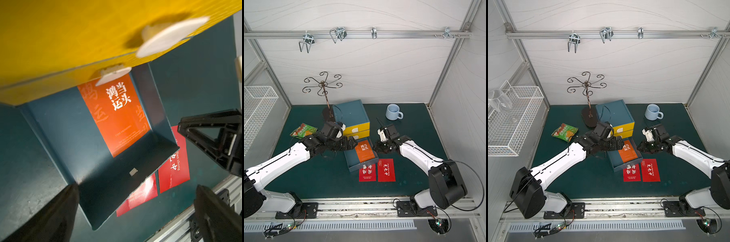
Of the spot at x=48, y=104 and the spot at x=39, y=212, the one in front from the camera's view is the spot at x=39, y=212.
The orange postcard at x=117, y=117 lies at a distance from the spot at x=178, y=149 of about 12.6 centimetres.
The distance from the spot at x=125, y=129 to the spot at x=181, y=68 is 21.9 centimetres.
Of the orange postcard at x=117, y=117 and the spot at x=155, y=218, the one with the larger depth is the spot at x=155, y=218.
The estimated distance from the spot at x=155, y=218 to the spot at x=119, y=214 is 9.4 centimetres.
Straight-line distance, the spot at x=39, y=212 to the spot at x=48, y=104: 16.8 centimetres.
